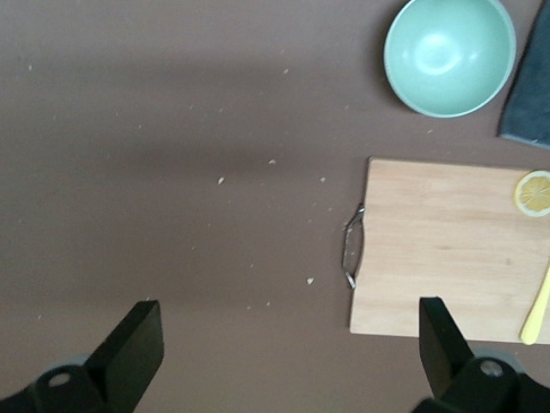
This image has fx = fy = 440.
How far left or right should I steer the arm to line up with the cutting board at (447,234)? Give it in metres. Format: JSON Positive means right. Answer: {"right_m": 0.171}
What's the offset between my fingertips and the green bowl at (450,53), per axis of my own frame? Give it in metres. Format: JSON Use signs: + is right and up and forward. Answer: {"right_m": 0.157, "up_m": 0.123, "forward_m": 0.334}
please estimate depth for the cutting board
Give it in metres. Format: JSON Answer: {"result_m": 0.539}
